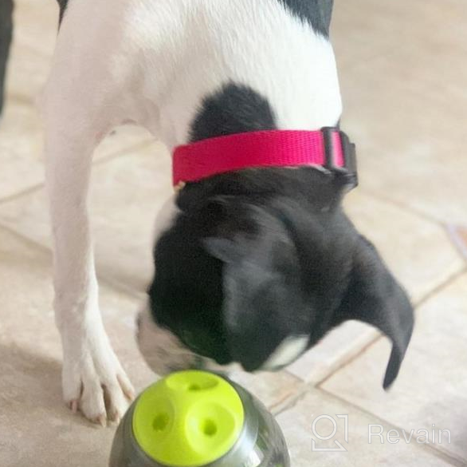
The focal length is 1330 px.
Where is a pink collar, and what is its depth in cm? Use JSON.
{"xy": [264, 153], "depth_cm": 78.9}
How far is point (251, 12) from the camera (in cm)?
84.4
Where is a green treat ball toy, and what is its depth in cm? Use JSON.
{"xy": [198, 426], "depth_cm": 77.8}
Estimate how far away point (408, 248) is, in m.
1.160
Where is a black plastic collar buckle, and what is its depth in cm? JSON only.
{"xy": [347, 156], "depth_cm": 81.9}
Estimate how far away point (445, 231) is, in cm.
119.8
